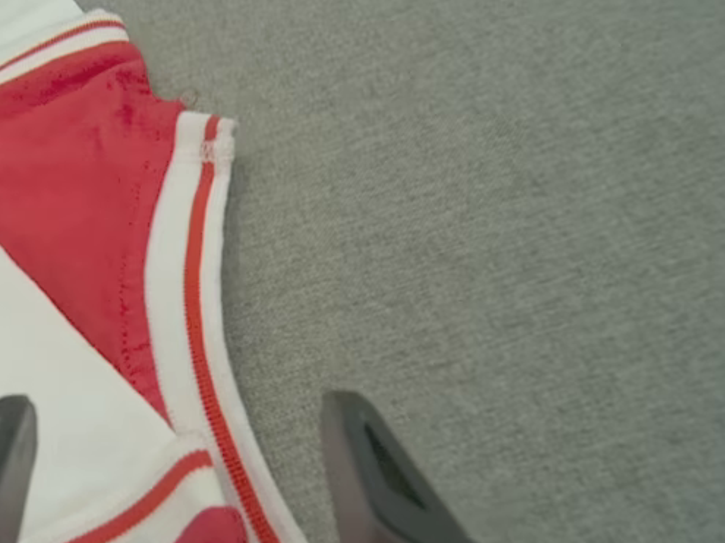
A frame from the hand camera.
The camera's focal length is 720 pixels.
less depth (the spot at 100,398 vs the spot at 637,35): the spot at 100,398
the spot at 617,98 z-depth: 19.5 centimeters
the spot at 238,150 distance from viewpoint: 19.7 centimeters
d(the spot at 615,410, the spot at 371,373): 4.2 centimeters
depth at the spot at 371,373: 14.9 centimeters
